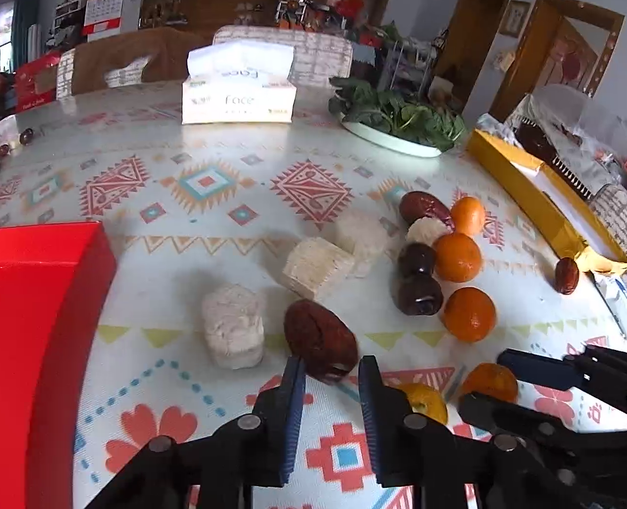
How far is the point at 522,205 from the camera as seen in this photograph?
34.3 centimetres

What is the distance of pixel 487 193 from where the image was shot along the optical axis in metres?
0.346

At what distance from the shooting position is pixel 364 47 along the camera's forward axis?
2.234m

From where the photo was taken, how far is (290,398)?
87 millimetres

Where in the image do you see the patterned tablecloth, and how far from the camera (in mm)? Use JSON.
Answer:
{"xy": [217, 189], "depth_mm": 231}

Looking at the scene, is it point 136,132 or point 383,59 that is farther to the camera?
point 383,59

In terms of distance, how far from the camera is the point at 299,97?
474mm

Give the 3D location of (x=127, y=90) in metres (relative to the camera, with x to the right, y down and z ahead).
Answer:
(-0.375, -0.340, 0.444)

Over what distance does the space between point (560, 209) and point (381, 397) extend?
0.512 meters

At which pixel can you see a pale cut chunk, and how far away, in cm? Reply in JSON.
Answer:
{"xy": [233, 325], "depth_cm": 11.4}

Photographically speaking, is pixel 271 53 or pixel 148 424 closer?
pixel 148 424

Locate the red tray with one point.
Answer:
(5, 348)

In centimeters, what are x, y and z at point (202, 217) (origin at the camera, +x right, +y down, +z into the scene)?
(-8.0, -2.8, 20.3)

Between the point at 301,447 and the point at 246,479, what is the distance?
0.061 m

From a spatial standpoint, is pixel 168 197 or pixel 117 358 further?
pixel 168 197

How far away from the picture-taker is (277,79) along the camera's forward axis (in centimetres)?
32.8

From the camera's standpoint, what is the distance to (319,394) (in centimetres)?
12.9

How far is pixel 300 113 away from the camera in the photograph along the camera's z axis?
0.404 metres

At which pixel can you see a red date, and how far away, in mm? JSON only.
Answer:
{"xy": [319, 333], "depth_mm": 131}

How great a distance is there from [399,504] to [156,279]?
0.175 metres
